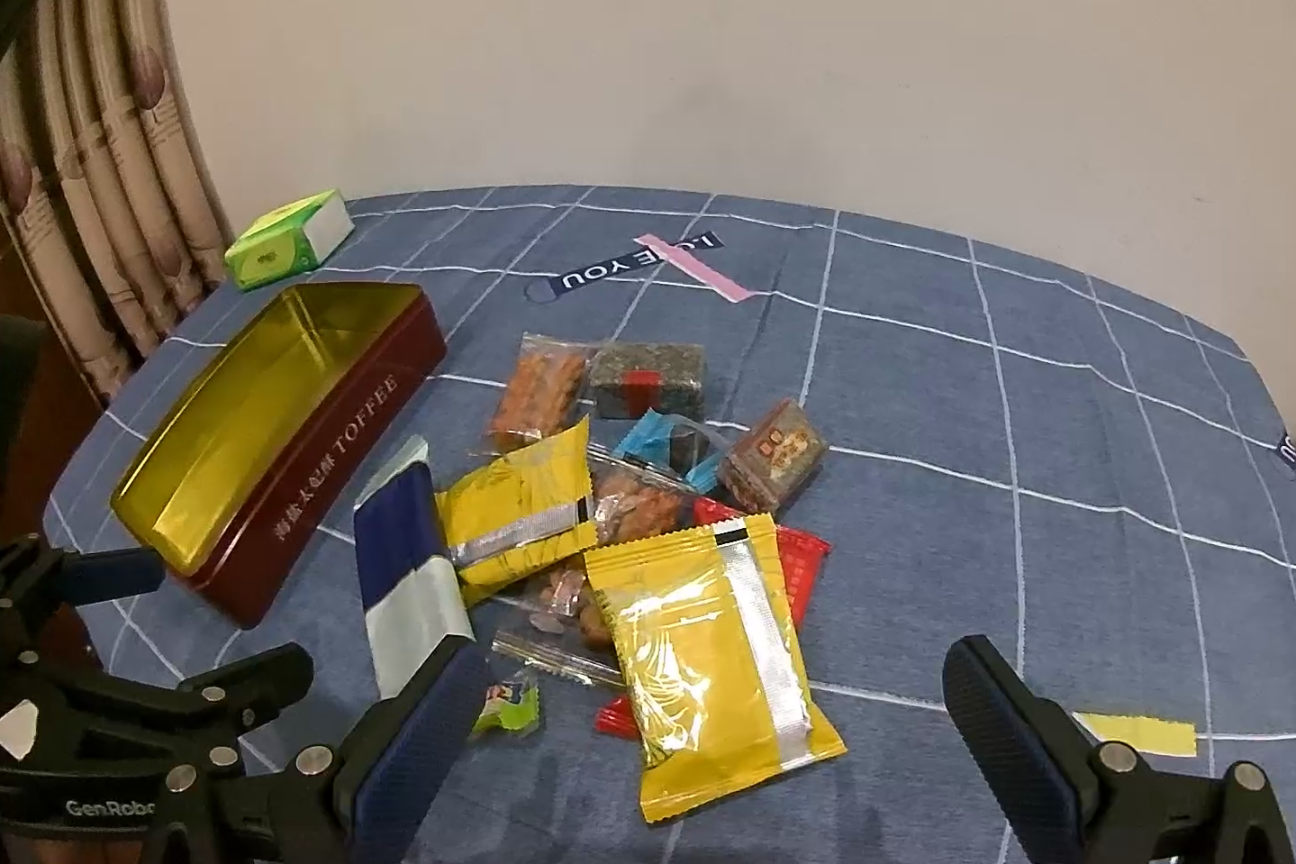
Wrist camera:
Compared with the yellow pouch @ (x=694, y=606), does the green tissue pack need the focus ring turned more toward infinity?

Yes.

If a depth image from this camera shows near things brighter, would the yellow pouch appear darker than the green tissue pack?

No.

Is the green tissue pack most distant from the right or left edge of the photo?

Right.

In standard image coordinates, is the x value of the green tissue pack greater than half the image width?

No.

